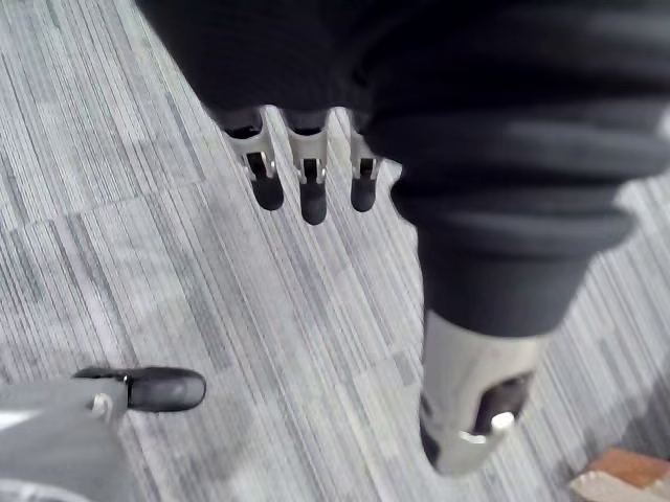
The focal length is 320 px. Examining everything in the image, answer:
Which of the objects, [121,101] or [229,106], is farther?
[121,101]

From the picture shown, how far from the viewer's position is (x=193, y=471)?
0.523m

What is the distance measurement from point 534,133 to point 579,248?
20mm

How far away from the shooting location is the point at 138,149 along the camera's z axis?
59.1 centimetres

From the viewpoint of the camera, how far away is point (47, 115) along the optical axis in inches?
21.96

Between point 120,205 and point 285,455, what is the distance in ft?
1.753

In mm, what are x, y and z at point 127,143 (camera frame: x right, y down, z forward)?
(-401, -217, 587)

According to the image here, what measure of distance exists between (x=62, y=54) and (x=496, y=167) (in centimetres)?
84.9

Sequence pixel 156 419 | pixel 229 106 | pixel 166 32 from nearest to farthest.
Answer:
pixel 166 32 < pixel 229 106 < pixel 156 419

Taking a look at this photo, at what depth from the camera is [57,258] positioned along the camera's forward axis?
0.523m

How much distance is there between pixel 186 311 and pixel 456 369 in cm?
58.7

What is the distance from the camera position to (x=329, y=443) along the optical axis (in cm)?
59.2

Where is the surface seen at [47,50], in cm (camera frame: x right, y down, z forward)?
(-55.0, -39.0, 57.6)

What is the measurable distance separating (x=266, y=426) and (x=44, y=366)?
0.360m

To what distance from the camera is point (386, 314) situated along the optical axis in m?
0.667

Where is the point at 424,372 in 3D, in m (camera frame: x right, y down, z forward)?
(0.019, 0.026, 0.073)

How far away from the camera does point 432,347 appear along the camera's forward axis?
0.222ft

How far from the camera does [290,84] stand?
83 millimetres

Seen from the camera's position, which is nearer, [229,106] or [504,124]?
[504,124]

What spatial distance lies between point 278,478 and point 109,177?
0.614 m

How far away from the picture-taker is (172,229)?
581mm

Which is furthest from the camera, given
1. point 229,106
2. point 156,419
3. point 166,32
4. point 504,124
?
point 156,419
